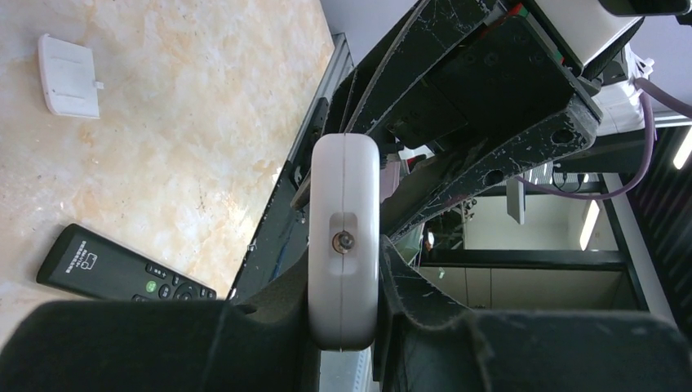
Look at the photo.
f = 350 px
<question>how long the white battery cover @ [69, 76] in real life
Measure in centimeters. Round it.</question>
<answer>5 cm.</answer>
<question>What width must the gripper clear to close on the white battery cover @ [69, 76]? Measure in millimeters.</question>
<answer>35 mm.</answer>
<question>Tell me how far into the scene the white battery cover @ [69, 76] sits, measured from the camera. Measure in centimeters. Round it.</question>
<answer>23 cm.</answer>
